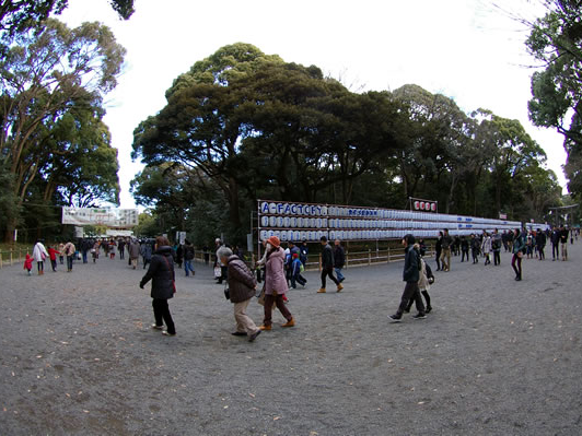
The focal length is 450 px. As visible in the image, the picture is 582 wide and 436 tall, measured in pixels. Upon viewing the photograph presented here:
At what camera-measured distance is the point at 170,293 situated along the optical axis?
23.1 ft

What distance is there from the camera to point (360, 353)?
6.44 meters

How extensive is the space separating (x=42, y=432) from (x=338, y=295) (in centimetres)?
949

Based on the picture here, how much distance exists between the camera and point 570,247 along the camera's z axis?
37.2 metres

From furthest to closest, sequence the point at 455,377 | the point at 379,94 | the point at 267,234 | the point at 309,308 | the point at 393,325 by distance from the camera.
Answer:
1. the point at 379,94
2. the point at 267,234
3. the point at 309,308
4. the point at 393,325
5. the point at 455,377

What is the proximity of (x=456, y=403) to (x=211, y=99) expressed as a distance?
23332 millimetres

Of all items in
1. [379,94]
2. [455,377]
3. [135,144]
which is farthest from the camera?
[135,144]

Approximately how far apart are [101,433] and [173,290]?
3432 millimetres

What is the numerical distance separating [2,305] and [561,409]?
10280 millimetres

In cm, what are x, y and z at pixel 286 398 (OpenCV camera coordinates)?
(-5, 190, 475)

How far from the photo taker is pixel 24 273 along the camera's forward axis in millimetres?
18984

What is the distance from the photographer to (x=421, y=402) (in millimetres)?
4525

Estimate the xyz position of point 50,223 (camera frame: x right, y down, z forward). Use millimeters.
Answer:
(-23508, 529, 44021)

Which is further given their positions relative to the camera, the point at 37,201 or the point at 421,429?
the point at 37,201

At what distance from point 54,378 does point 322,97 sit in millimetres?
21730

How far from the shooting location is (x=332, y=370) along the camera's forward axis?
224 inches

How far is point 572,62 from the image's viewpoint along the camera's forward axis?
24.4 meters

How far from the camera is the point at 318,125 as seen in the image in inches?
944

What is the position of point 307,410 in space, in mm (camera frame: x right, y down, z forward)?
(165, 1881, 4420)

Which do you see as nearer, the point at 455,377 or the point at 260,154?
the point at 455,377

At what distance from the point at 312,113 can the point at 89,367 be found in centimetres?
1976

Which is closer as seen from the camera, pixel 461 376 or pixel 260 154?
pixel 461 376

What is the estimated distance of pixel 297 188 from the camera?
102 ft
